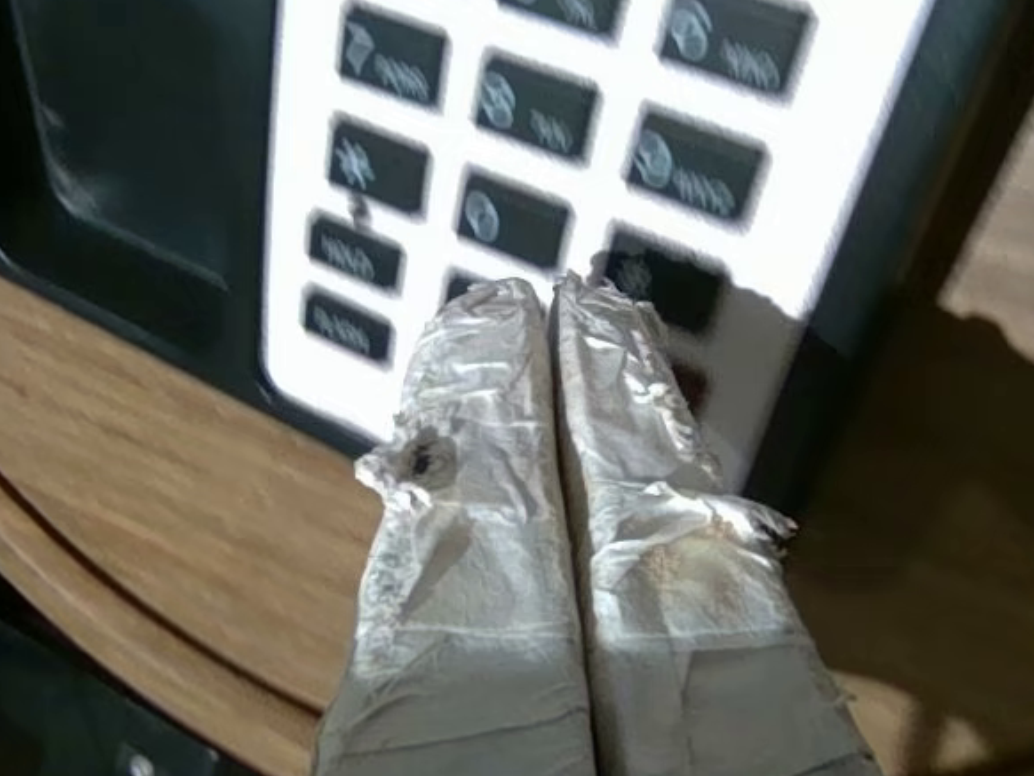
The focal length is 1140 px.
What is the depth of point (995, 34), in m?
0.104
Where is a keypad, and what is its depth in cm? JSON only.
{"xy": [537, 103], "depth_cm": 12.4}
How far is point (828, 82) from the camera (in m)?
0.110
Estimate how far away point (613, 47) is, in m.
0.117
